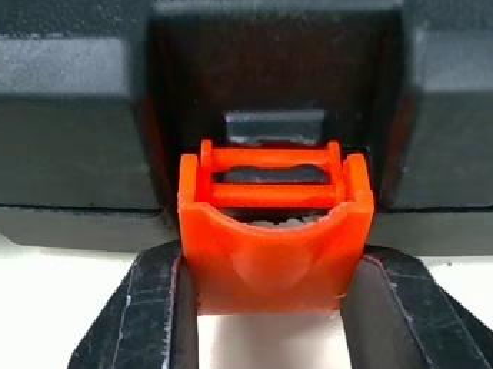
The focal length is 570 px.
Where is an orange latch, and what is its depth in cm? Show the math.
Pixel: (275, 232)
Edges: (180, 227), (369, 227)
Apparent span = 369 - 180 = 189 px
True span ≈ 3.0 cm
Depth = focal length * true span / apparent span = 570 * 3.0 / 189 = 9.0 cm
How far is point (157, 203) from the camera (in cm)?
9.5
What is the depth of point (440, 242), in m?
0.11
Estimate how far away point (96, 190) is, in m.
0.09
